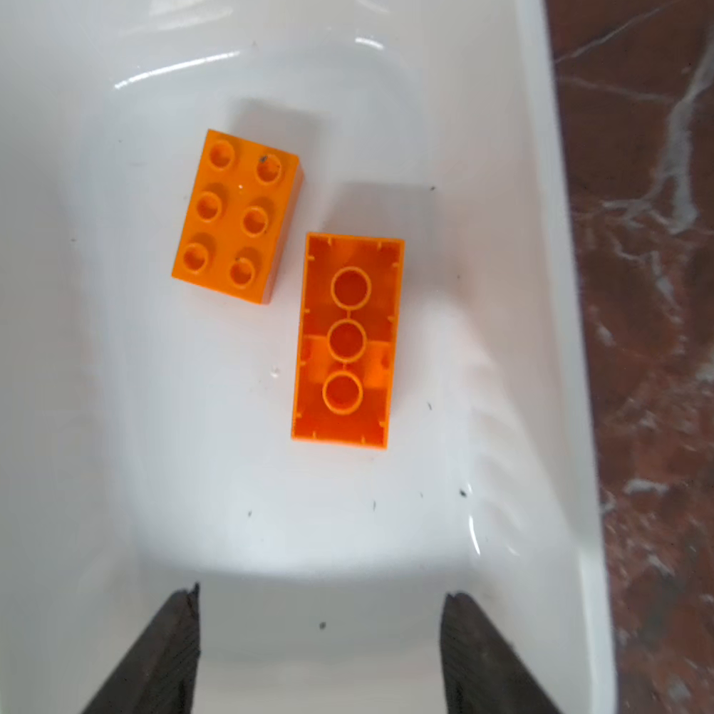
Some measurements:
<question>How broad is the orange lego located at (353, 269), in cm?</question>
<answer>3.1 cm</answer>
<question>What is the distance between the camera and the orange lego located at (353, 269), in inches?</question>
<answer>6.1 in</answer>
